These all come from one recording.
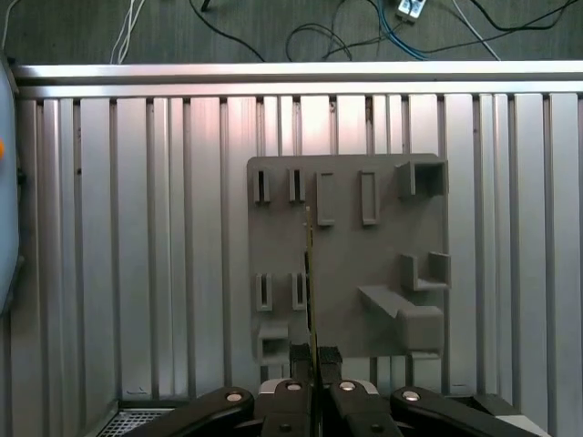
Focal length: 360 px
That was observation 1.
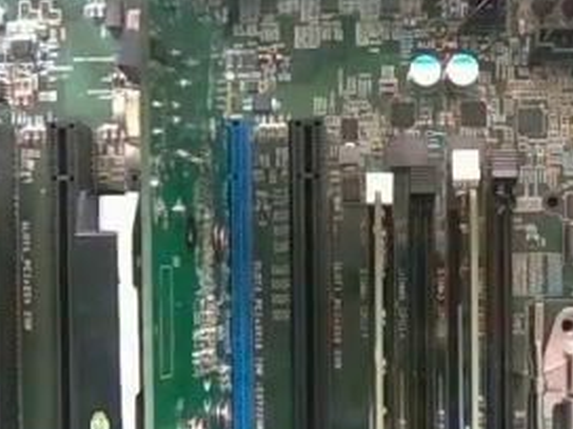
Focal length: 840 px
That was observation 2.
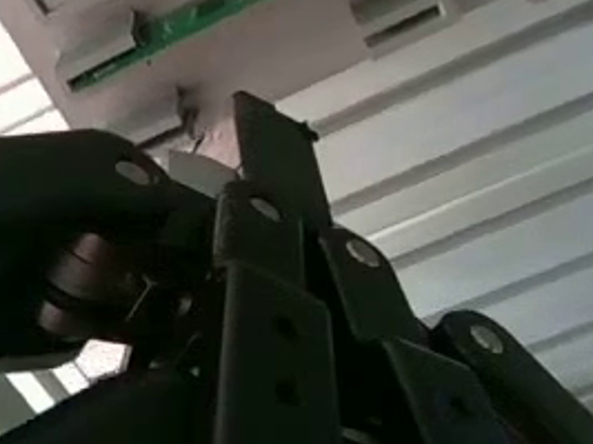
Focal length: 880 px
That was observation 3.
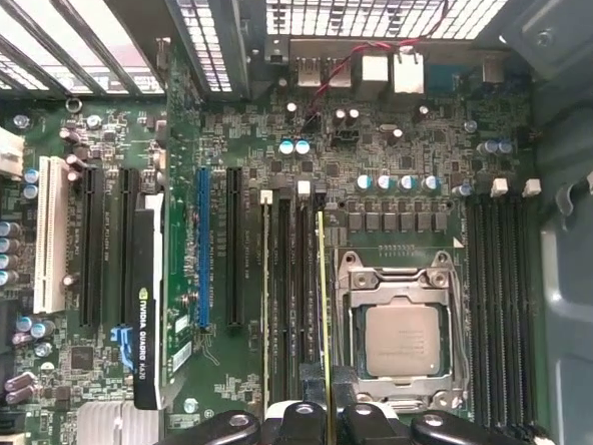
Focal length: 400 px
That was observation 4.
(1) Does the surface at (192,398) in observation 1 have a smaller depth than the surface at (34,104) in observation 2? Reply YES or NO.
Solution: NO
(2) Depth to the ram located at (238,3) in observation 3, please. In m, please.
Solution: 0.32
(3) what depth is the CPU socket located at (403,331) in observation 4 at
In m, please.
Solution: 0.23
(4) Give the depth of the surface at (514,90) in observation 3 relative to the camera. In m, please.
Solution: 0.38
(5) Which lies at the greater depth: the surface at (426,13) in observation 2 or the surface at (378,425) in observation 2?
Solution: surface at (426,13) in observation 2
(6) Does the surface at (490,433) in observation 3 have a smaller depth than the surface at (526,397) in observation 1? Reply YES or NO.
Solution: YES
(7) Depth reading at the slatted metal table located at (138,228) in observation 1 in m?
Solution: 0.39
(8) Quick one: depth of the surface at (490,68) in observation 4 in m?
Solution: 0.23
